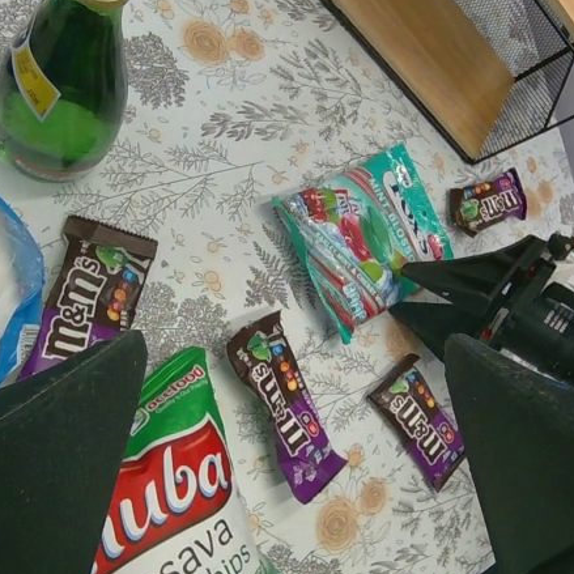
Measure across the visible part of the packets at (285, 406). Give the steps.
True size ≈ 13.4 cm
Edges: (250, 325), (322, 489)
Size in the image = √((322 − 250)² + (489 − 325)²) = 179 px
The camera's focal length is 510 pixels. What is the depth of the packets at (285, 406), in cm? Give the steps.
Distance from the camera = focal length × true size ÷ size in the image = 510 × 13.4 ÷ 179 = 38.2 cm
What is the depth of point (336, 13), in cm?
51.2
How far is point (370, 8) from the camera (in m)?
0.521
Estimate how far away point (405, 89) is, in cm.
54.5
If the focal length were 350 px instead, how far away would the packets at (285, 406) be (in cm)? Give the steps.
Distance from the camera = focal length × true size ÷ size in the image = 350 × 13.4 ÷ 179 = 26.2 cm
